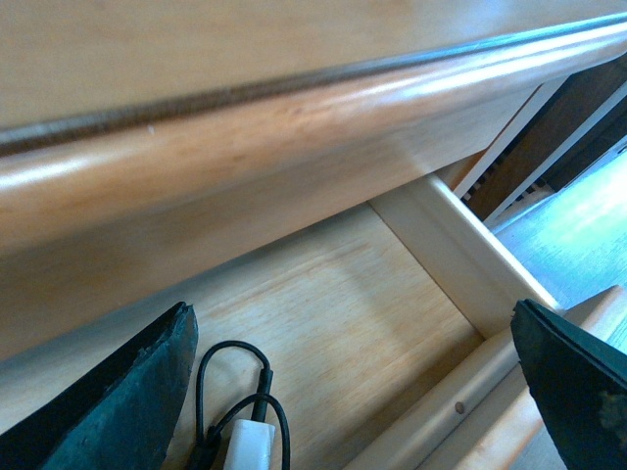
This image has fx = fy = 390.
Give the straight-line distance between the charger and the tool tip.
About 14.6 cm from the charger.
